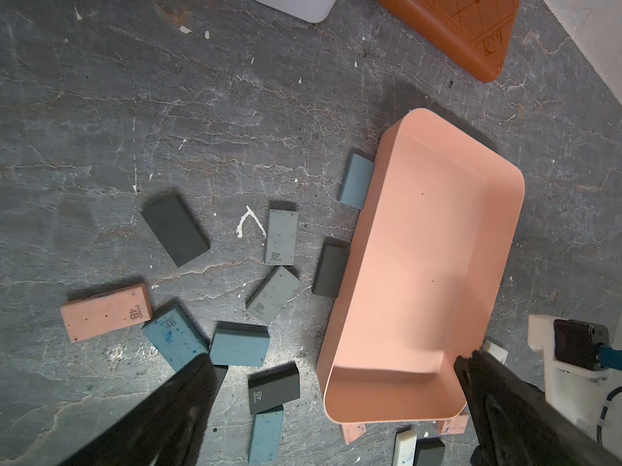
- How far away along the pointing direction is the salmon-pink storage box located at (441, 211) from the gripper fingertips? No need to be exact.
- 21 centimeters in the pointing direction.
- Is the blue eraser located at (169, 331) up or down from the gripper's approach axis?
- In the tool frame, the vertical direction toward the blue eraser located at (169, 331) is down.
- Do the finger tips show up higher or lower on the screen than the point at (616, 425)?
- In the picture, the finger tips appear higher than the point at (616, 425).
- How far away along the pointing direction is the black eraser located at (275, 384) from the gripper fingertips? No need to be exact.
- 8 centimeters in the pointing direction.
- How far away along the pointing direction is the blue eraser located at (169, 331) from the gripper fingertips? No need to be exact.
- 7 centimeters in the pointing direction.
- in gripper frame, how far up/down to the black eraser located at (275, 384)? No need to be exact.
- The gripper's vertical error to the black eraser located at (275, 384), expressed in its own frame, is 13 centimeters down.
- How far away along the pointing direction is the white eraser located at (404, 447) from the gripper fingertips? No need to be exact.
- 10 centimeters in the pointing direction.
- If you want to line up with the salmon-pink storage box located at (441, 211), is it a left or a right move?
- I'd say right.
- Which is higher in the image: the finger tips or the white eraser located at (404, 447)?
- In the image, the finger tips appear higher than the white eraser located at (404, 447).
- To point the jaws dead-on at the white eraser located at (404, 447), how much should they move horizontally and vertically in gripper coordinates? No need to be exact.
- The sideways and vertical offset from the gripper's axis to the white eraser located at (404, 447) is 7 centimeters right and 26 centimeters down.
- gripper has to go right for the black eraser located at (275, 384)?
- no
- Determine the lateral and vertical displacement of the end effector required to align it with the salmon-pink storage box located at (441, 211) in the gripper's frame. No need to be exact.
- It's 11 centimeters right and 3 centimeters down in the gripper's frame.
